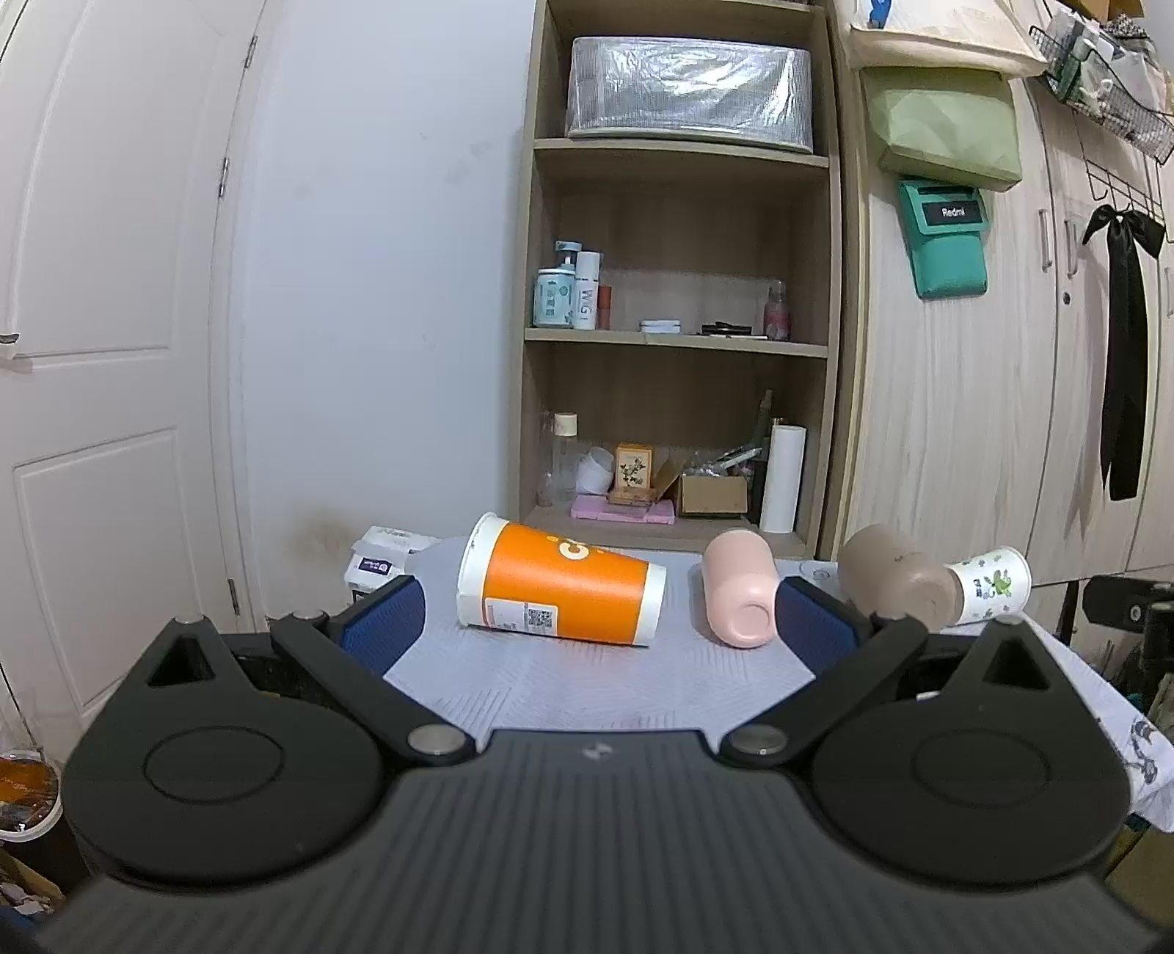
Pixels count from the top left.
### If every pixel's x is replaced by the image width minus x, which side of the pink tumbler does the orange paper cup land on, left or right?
Right.

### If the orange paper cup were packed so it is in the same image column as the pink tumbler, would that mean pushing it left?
No.

